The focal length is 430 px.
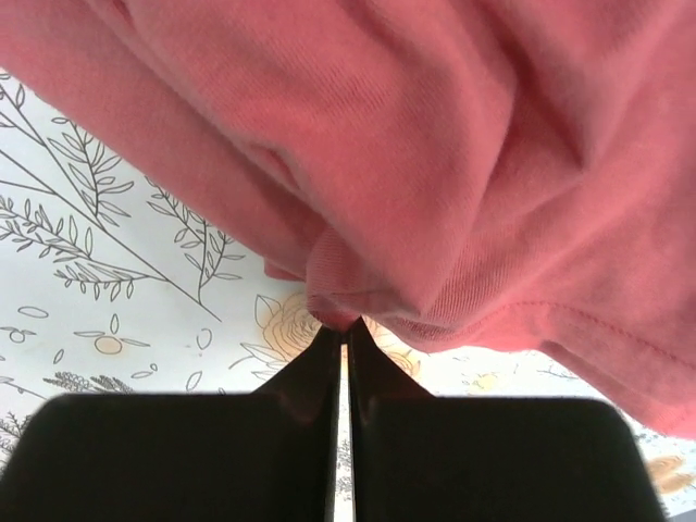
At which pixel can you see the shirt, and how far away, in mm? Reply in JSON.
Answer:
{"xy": [413, 143], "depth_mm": 68}

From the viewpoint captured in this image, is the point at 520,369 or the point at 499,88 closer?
the point at 499,88

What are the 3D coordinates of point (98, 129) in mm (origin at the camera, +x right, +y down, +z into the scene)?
(-57, -31, 96)

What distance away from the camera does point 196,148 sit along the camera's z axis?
3.87 inches

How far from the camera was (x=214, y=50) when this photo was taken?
0.06 meters

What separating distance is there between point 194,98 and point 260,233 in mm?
52

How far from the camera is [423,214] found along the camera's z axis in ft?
0.23

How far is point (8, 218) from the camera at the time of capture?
0.389 feet

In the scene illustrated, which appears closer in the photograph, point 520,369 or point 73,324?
point 73,324

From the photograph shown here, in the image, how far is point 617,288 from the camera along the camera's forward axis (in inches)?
4.24

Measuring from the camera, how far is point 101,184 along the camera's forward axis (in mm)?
117

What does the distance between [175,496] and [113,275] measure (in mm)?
123

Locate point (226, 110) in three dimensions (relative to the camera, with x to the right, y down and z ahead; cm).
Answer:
(-1.9, -2.4, 6.6)

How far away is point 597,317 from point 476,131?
81mm

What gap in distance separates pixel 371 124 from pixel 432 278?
29mm

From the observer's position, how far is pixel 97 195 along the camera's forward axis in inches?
4.66

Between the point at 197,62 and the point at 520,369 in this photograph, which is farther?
the point at 520,369

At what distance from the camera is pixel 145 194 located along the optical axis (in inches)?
4.73
